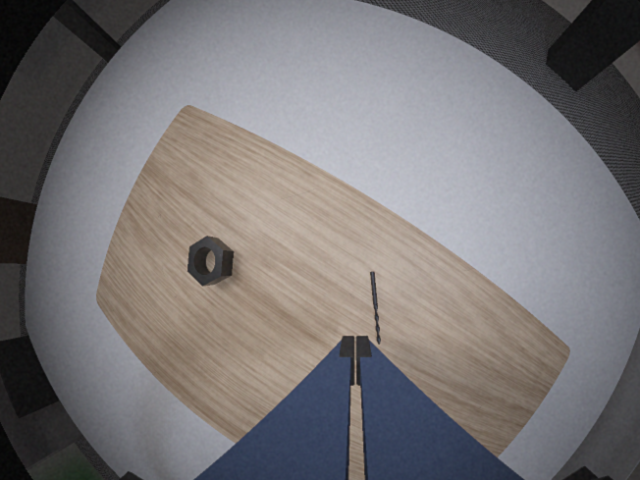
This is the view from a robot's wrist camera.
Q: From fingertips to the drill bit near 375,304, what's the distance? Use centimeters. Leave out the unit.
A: 6.1
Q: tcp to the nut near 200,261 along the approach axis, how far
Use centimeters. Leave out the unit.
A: 5.1
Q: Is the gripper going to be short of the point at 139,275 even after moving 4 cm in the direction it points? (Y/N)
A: Y
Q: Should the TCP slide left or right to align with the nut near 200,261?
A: left
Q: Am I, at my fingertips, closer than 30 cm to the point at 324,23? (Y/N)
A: N
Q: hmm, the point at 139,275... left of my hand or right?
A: left
